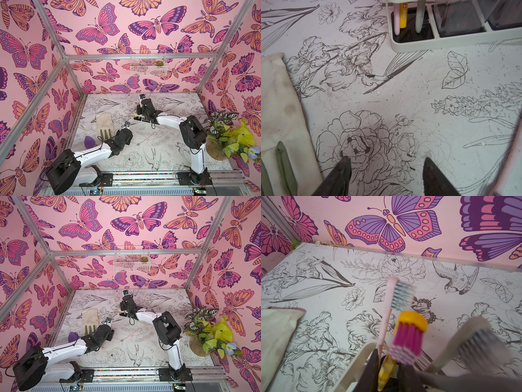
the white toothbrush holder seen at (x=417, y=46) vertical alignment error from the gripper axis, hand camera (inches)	2 up
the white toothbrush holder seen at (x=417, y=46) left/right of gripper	right
